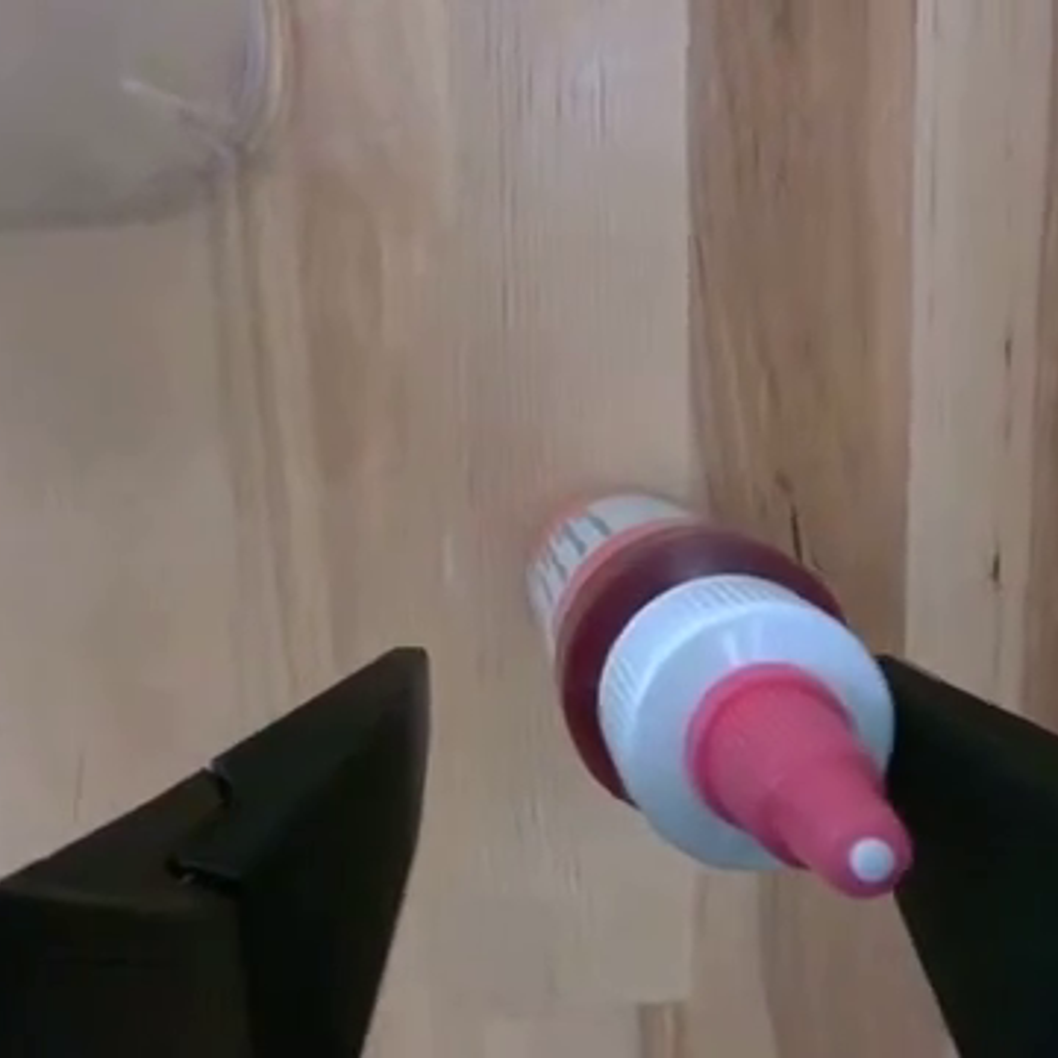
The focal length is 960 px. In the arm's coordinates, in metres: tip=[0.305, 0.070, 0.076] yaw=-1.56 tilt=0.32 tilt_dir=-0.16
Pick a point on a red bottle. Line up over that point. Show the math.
Red bottle: at (659, 648)
Going straight down, the gripper lands at: (659, 702)
Error right in the picture ≈ -0.003 m
Error up in the picture ≈ 0.008 m
Picture right, in the arm's axes = (cos(yaw), sin(yaw)) = (cos(-1.56), sin(-1.56)) = (0.011, -1.000)
Picture up, in the arm's axes = (-sin(yaw), cos(yaw)) = (1.000, 0.011)
Move = error right × picture right + error up × picture up = -0.003 × (0.011, -1.000) + 0.008 × (1.000, 0.011) = (0.008, 0.003) m
Goal = tip + move = (0.305, 0.070) + (0.008, 0.003) = (0.313, 0.073) m
Distance to move = √(0.008² + 0.003²) = 0.009 m
Lined up to begin with (within 0.02 m)? 0.009 < 0.02, so yes
